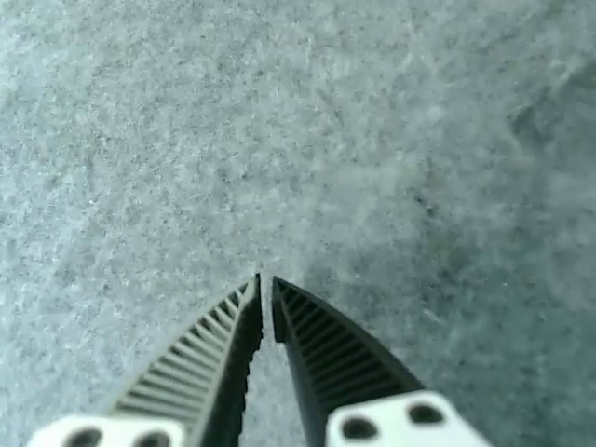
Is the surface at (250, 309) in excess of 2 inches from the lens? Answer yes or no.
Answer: yes
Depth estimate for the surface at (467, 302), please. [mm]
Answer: 131
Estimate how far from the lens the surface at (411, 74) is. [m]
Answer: 0.147
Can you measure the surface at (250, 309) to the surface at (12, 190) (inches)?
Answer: 5.3
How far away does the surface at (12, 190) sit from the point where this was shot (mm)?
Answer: 182
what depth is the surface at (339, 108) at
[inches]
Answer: 6.0
